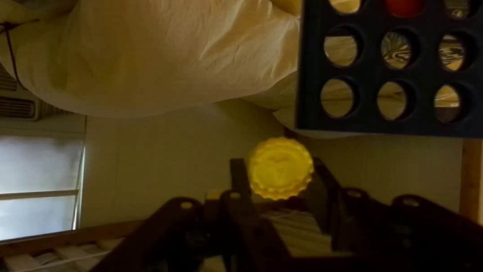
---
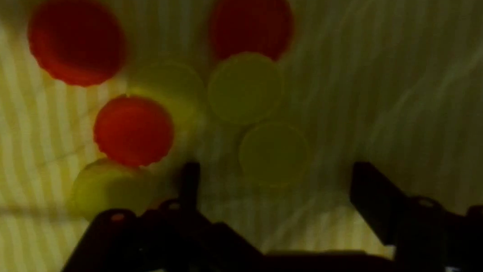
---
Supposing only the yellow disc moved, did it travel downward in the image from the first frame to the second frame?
no
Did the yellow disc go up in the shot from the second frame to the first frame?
no
